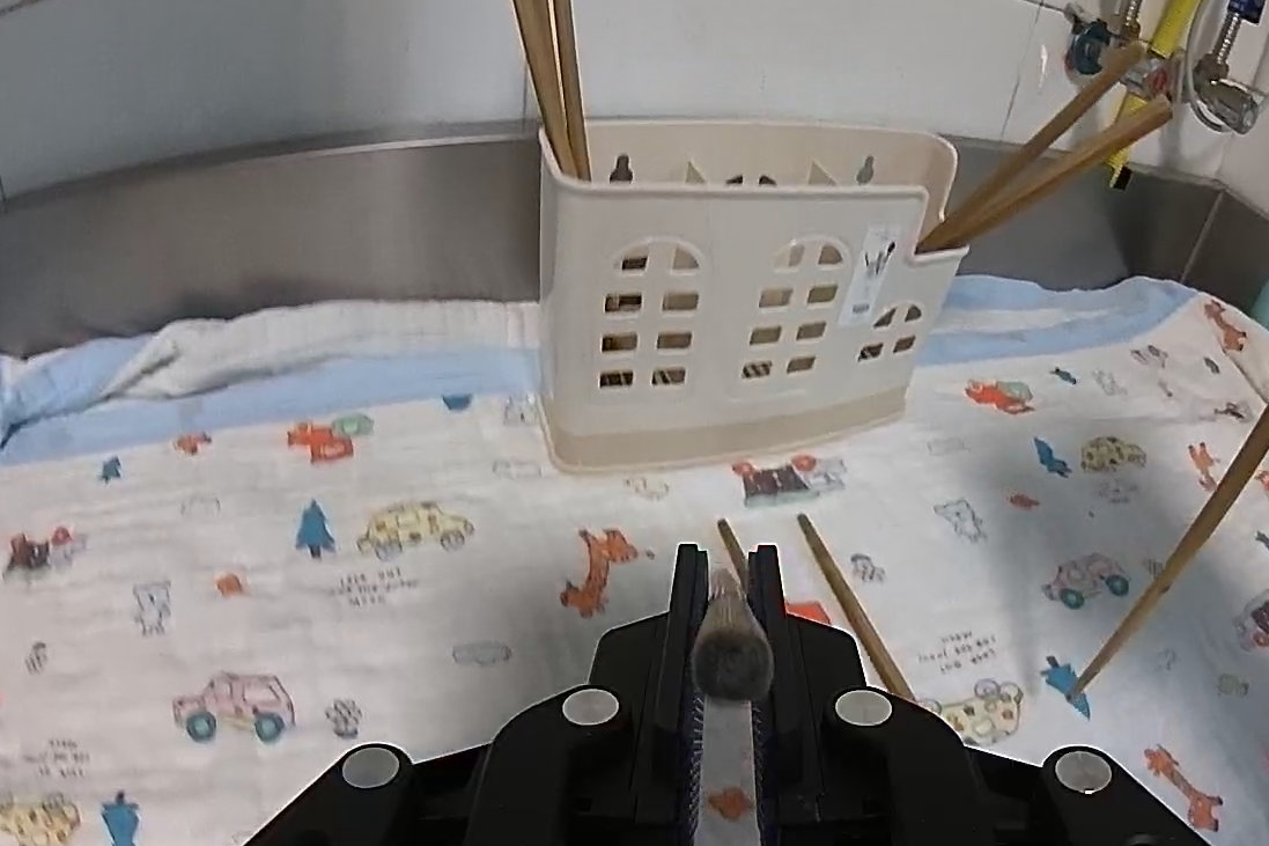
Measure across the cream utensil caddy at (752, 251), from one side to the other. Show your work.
Physical size ~ 15.5 cm
Edge pixels: (751, 123), (754, 454)
Size in pixels = sqrt((754 - 751)**2 + (454 - 123)**2) = 331 px
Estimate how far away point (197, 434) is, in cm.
28.5
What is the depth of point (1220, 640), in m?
0.287
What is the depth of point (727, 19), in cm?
35.5
